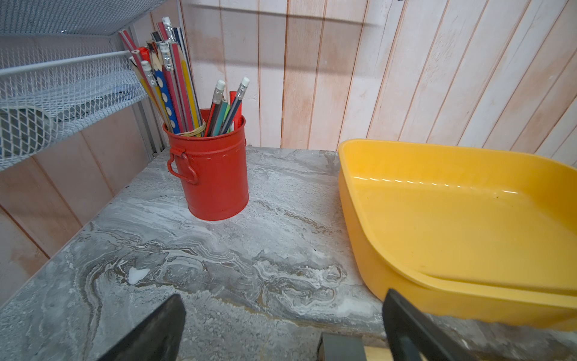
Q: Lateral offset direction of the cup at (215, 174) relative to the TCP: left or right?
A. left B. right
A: A.
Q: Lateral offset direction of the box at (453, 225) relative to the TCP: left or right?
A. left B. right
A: B.
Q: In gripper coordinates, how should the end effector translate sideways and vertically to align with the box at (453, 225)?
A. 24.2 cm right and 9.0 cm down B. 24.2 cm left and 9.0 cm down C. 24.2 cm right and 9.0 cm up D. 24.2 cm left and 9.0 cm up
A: A.
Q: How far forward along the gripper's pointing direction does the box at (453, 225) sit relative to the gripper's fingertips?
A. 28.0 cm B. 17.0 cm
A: B.
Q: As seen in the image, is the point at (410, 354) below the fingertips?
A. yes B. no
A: A.
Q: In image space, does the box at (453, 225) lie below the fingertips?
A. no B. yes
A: A.
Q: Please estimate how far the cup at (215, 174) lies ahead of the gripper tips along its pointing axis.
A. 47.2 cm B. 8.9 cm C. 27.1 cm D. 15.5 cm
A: D.
